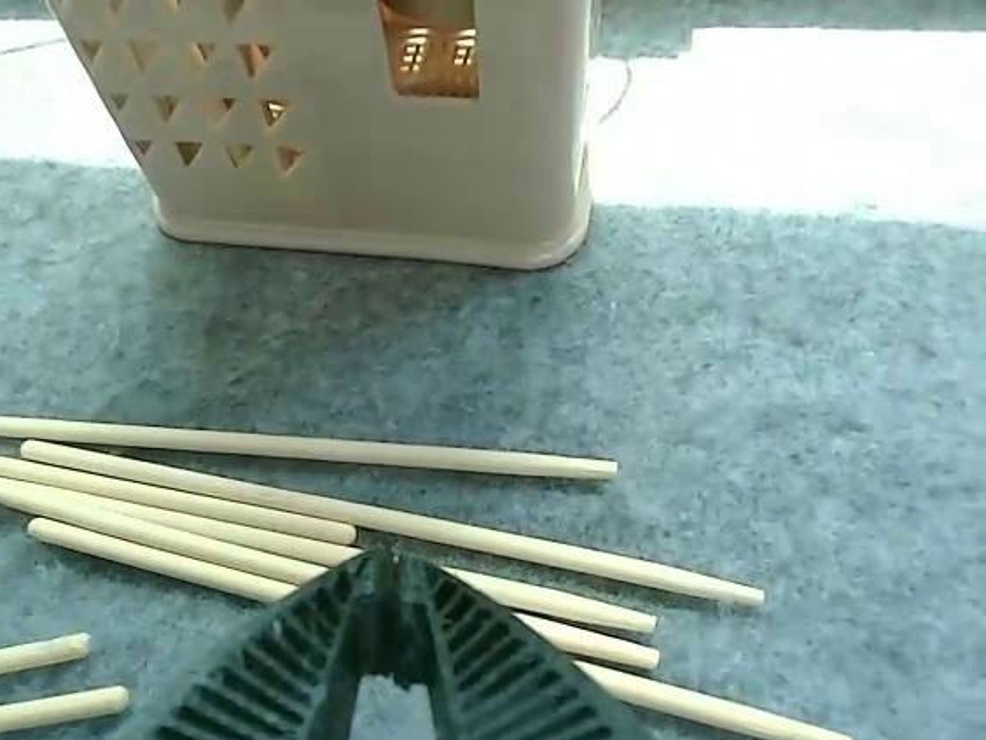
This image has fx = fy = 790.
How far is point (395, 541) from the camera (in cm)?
19.3
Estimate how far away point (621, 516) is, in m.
0.192
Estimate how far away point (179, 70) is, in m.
0.206
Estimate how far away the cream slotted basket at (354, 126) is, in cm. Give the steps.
Real size ≈ 13.1 cm
Opposite edges: (123, 133), (583, 133)
Apparent size = 583 − 123 = 460 px
Distance = focal length × real size ÷ apparent size = 790 × 13.1 ÷ 460 = 22.5 cm
